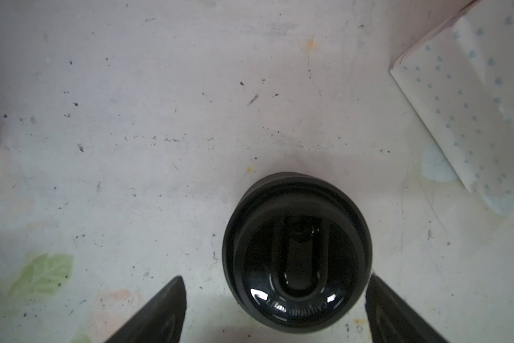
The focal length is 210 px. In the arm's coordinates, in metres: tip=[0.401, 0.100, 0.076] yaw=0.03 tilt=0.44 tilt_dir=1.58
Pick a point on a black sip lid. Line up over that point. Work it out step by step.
Black sip lid: pixel (296, 247)
Going straight down, the gripper lands at: (273, 270)
Error right in the image ≈ 0.012 m
Error up in the image ≈ 0.012 m
Image right, in the arm's axes = (cos(yaw), sin(yaw)) = (cos(0.03), sin(0.03)) = (1.000, 0.030)
Image up, in the arm's axes = (-sin(yaw), cos(yaw)) = (-0.030, 1.000)
Move = error right * image right + error up * image up = 0.012 * (1.000, 0.030) + 0.012 * (-0.030, 1.000) = (0.012, 0.012) m
Target = tip + move = (0.401, 0.100) + (0.012, 0.012) = (0.413, 0.112) m
Length of the move = sqrt(0.012^2 + 0.012^2) = 0.017 m
Lined up before the move (within 0.02 m)? 0.017 < 0.02, so yes
